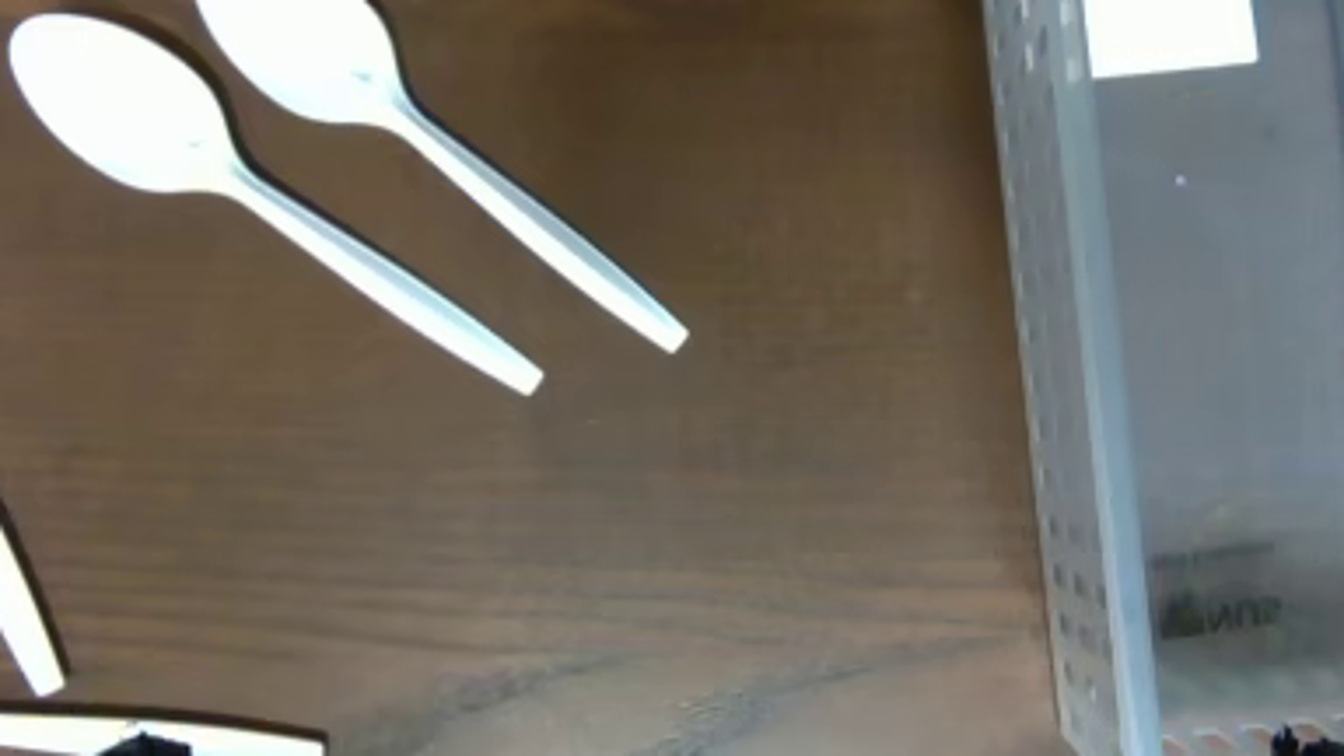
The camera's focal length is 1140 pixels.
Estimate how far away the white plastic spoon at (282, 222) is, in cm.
31.8
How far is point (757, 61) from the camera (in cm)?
32.8
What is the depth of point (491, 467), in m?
0.322
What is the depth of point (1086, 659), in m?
0.284
